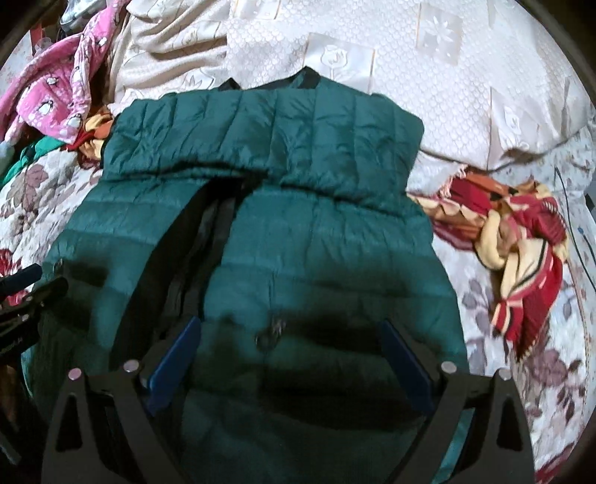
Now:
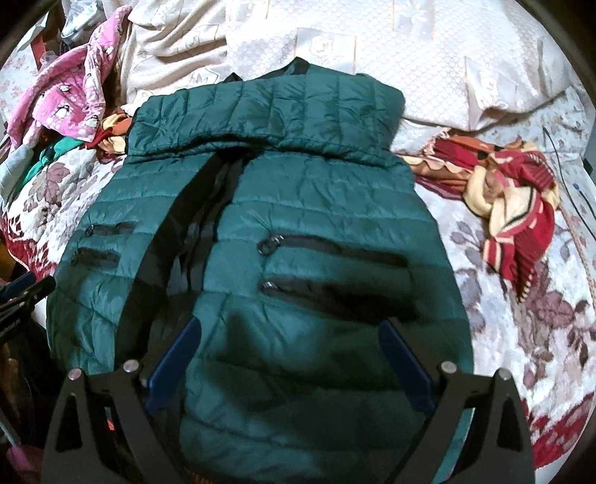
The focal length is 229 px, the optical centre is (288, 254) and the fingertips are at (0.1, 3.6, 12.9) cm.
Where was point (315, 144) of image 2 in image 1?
[325, 184]
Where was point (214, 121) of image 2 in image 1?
[202, 142]
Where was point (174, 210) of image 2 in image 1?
[152, 268]
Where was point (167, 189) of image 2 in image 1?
[143, 230]
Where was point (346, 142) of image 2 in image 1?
[362, 184]
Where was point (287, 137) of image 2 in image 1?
[292, 173]
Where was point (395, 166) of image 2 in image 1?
[413, 216]
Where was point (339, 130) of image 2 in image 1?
[354, 167]
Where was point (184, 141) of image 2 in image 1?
[165, 165]
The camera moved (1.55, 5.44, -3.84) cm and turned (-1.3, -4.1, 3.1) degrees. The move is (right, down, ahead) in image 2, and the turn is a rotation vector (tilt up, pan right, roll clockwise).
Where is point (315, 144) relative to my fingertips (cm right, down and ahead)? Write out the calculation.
Same point in image 1: (325, 184)
Lens distortion: too large to triangulate
Estimated depth ~ 24.5 cm
Right of the camera ~ 3.1 cm
Down from the camera ~ -12.9 cm
Offset = (right, down, depth) - fingertips = (3.1, -12.9, 24.5) - (0.1, 3.6, 12.9) = (3.0, -16.5, 11.6) cm
Would closing now pinch that exact spot? no
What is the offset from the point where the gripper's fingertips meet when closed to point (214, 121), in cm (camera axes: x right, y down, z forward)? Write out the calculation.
Same point in image 1: (202, 142)
Lens distortion: too large to triangulate
Estimated depth ~ 24.7 cm
Right of the camera ~ -9.6 cm
Down from the camera ~ -17.1 cm
Offset = (right, down, depth) - fingertips = (-9.6, -17.1, 24.7) - (0.1, 3.6, 12.9) = (-9.7, -20.7, 11.8) cm
Would closing now pinch that exact spot? no
